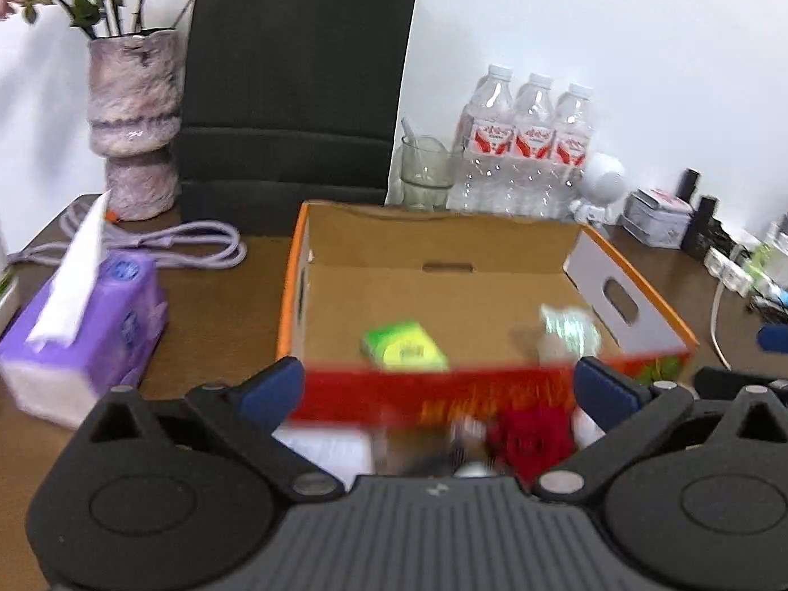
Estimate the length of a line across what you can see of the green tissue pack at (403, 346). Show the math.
Actual span ≈ 6.1 cm
Edge pixels: (362, 347), (437, 346)
Apparent span = √((437 − 362)² + (347 − 346)²) = 75 px
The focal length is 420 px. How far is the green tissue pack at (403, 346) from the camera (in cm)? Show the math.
Distance from the camera = focal length × actual span / apparent span = 420 × 6.1 / 75 = 34.2 cm
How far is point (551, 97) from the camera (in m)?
0.589
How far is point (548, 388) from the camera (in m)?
0.278
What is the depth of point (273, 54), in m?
0.395
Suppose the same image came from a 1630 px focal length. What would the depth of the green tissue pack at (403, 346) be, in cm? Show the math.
Distance from the camera = focal length × actual span / apparent span = 1630 × 6.1 / 75 = 132.6 cm
